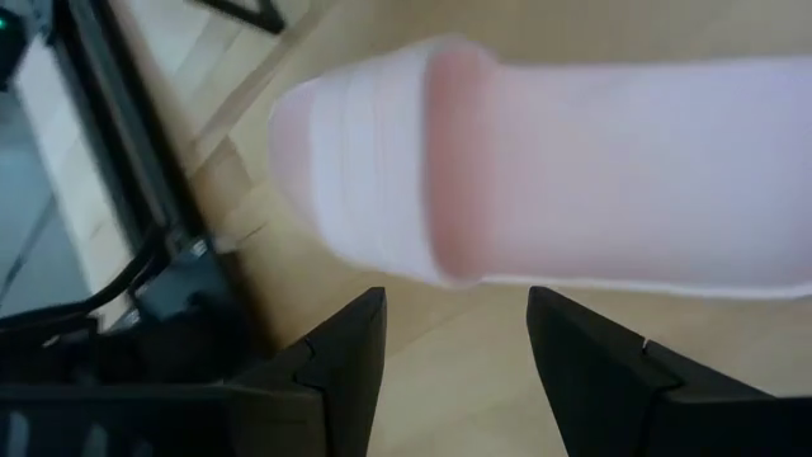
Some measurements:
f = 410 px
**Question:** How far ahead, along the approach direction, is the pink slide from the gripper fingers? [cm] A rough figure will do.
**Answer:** 5 centimeters.

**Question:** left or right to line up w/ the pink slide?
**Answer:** Right.

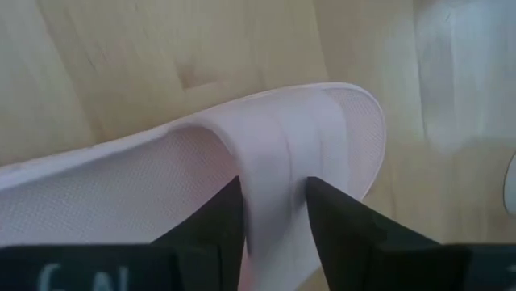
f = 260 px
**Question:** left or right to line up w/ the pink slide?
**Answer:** Left.

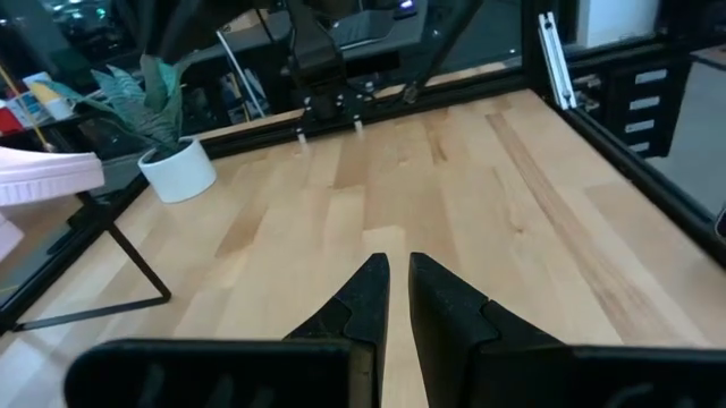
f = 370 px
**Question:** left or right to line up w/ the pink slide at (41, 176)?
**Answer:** Left.

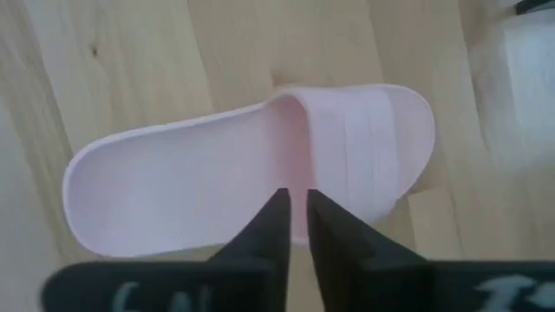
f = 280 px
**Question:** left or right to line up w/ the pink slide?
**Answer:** Left.

